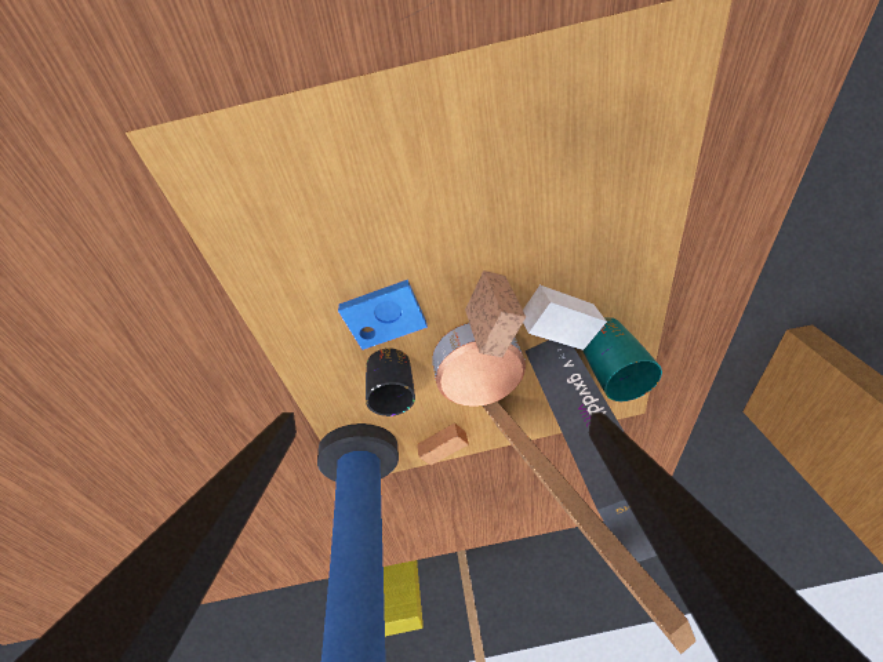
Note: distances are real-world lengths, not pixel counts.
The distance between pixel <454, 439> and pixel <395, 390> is 10.4 centimeters.
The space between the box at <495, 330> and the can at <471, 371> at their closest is 0.6 centimeters.
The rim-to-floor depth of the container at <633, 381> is 6.4 centimeters.
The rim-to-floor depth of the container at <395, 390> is 4.1 centimeters.
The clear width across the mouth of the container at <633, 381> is 5.0 centimeters.
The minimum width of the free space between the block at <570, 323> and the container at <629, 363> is 0.8 centimeters.
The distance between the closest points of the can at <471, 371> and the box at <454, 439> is 6.3 centimeters.
